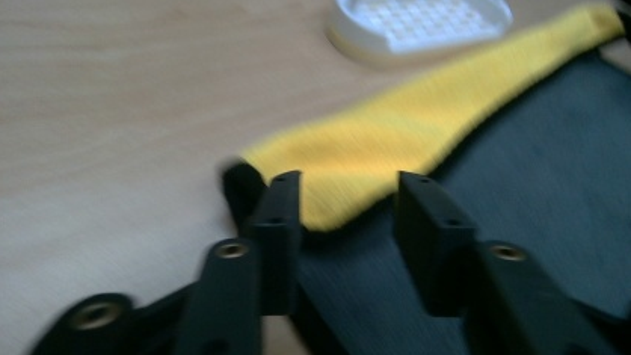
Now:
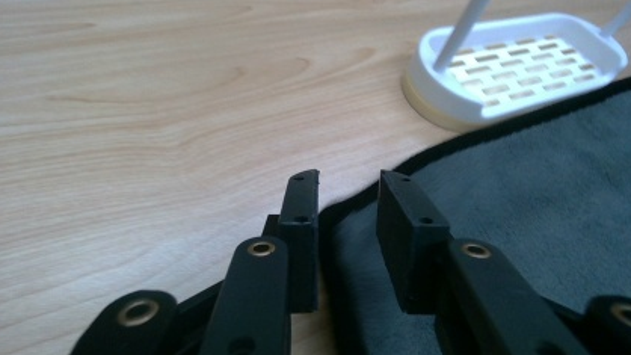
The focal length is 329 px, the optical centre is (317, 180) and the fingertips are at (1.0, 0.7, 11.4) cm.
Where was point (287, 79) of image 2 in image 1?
[224, 21]
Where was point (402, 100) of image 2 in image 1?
[326, 42]
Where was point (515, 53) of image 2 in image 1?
[422, 7]
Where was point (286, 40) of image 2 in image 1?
out of view
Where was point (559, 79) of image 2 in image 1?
[458, 26]
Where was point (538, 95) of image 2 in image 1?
[441, 37]
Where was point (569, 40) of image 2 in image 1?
[468, 0]
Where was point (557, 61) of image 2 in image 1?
[458, 14]
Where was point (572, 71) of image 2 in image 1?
[470, 22]
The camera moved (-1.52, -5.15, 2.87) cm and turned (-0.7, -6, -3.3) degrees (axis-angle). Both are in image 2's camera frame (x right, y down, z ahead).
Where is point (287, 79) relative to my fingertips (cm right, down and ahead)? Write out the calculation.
Same point in image 1: (224, 21)
Lens distortion: small
Without the rotation = (224, 21) rotated by (0.7, 6, 3.3) degrees = (269, 16)
Disparity in y = 16 − 79 = -63 px
Pixels from centre = 16 − 180 = -164 px
Depth = (focal length × move down − pixels from centre × move ahead) ÷ disparity = (329 × (-5.15) − (-164) × 2.87) ÷ (-63) = (-1694.35 − (-470.68)) ÷ (-63) = -1223.67 ÷ (-63) = 19.4 cm
Right of the camera = (x − centre x) × depth ÷ focal length = (287 − 317) × 19.4 ÷ 329 = -1.8 cm
Down from the camera = (y − centre y) × depth ÷ focal length = (79 − 180) × 19.4 ÷ 329 = -6.0 cm
Offset = (right, down, depth) − fingertips = (-1.8, -6.0, 19.4) − (1.0, 0.7, 11.4) = (-2.8, -6.7, 8.0) cm
Between the fingers? no
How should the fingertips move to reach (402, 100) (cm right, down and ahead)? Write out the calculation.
Same point in image 1: (326, 42)
Lens distortion: small
Without the rotation = (326, 42) rotated by (0.7, 6, 3.3) degrees = (369, 38)
Disparity in y = 38 − 100 = -62 px
Pixels from centre = 38 − 180 = -142 px
Depth = (focal length × move down − pixels from centre × move ahead) ÷ disparity = (329 × (-5.15) − (-142) × 2.87) ÷ (-62) = (-1694.35 − (-407.54)) ÷ (-62) = -1286.81 ÷ (-62) = 20.8 cm
Right of the camera = (x − centre x) × depth ÷ focal length = (402 − 317) × 20.8 ÷ 329 = 5.4 cm
Down from the camera = (y − centre y) × depth ÷ focal length = (100 − 180) × 20.8 ÷ 329 = -5.1 cm
Offset = (right, down, depth) − fingertips = (5.4, -5.1, 20.8) − (1.0, 0.7, 11.4) = (4.4, -5.8, 9.4) cm
Between the fingers? no
